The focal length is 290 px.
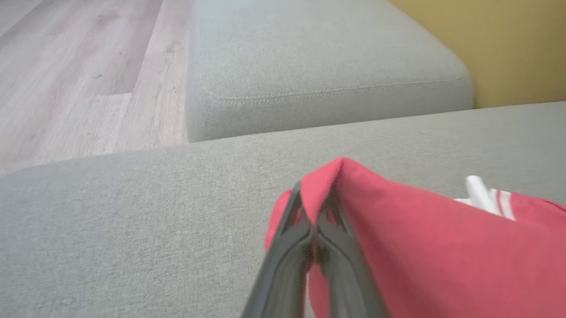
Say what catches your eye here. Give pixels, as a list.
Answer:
- red cloth (437, 269)

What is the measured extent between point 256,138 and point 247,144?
19 mm

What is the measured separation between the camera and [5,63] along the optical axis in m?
1.266

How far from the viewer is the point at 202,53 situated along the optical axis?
22.57 inches

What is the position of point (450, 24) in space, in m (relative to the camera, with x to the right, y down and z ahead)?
(0.388, -0.315, 0.634)

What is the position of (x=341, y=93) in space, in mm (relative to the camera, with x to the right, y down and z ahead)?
(100, -112, 491)

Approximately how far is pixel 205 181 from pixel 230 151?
0.053 meters

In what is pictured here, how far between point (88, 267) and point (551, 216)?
38.0 centimetres

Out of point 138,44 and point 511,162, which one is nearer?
point 511,162

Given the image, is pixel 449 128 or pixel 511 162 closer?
pixel 511 162

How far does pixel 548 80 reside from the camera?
1.590ft

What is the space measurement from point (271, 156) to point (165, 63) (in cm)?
111.7

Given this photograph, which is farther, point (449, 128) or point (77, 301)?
point (449, 128)

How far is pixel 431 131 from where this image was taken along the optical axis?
345 millimetres

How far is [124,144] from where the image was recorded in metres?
0.892

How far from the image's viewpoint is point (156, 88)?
111.4 centimetres

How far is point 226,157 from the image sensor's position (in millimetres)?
327

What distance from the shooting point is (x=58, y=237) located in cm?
25.6
